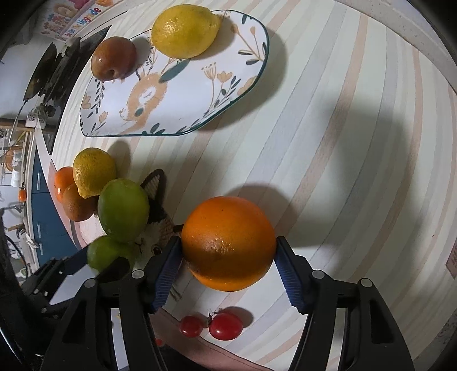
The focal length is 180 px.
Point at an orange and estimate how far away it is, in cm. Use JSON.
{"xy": [227, 236], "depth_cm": 9.1}
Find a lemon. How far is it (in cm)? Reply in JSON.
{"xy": [94, 168], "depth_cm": 14.5}
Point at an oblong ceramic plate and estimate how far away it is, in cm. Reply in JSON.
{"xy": [168, 96], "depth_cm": 15.1}
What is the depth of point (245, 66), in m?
0.12
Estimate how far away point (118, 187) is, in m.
0.13
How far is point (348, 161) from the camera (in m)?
0.11
